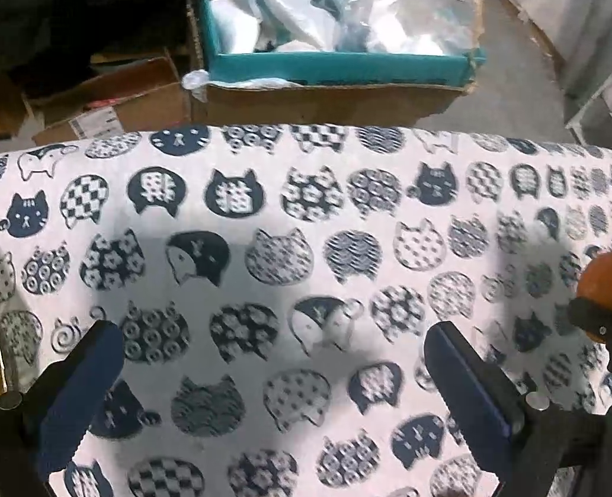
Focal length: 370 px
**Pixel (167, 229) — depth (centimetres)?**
20.4 cm.

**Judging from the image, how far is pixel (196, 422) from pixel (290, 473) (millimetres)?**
62 mm.

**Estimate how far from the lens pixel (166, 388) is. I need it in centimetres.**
17.5 cm.

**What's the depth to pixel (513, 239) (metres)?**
0.278 m.

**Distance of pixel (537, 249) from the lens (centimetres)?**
28.3 cm.

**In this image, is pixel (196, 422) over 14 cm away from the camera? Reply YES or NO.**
YES.

